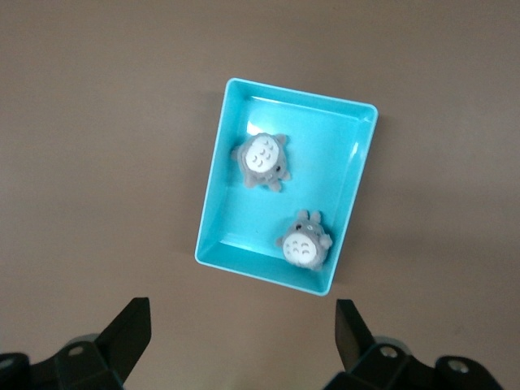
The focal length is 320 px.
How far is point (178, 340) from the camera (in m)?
0.703
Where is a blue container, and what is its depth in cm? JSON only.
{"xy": [329, 130], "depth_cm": 58.9}
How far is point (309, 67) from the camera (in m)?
0.576
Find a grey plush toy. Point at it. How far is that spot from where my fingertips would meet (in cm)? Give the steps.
Where the fingertips would meet: pixel (242, 317), depth ≈ 16.4 cm
Grey plush toy: pixel (305, 244), depth ≈ 54.1 cm
Ahead = object depth - fingertip depth = 54.1 - 16.4 = 37.7 cm
Right of the fingertips ≈ 8.5 cm
Down from the fingertips ≈ 1.6 cm
Distance = √(ahead² + right² + down²) = √(37.7² + 8.5² + 1.6²) = 38.7 cm
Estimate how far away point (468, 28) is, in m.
0.531
